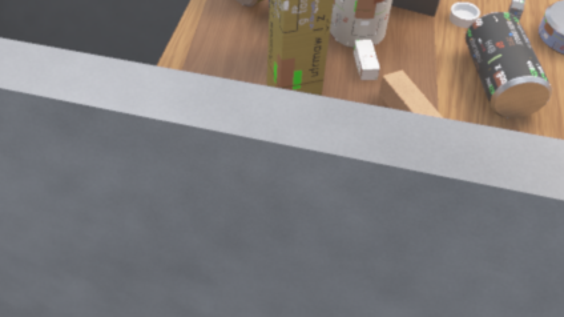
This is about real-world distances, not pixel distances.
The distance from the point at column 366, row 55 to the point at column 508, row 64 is 16.3 centimetres.
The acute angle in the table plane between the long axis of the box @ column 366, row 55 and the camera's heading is 9°.
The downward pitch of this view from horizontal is 51°.
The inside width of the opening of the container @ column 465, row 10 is 3.3 centimetres.
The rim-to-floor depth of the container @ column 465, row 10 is 1.2 centimetres.
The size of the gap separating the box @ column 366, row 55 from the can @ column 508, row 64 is 11.3 centimetres.
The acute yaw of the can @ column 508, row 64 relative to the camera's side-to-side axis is 87°.
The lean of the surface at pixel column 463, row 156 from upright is 90°.
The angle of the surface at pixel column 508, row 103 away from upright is 0°.
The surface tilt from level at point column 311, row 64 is 90°.
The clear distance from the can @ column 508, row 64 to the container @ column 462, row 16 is 4.6 centimetres.
